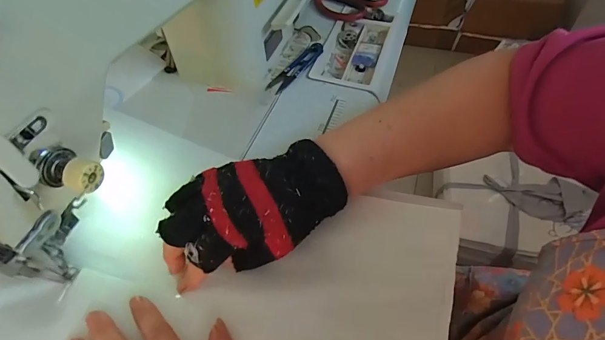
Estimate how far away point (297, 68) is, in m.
0.46
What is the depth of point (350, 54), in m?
0.50
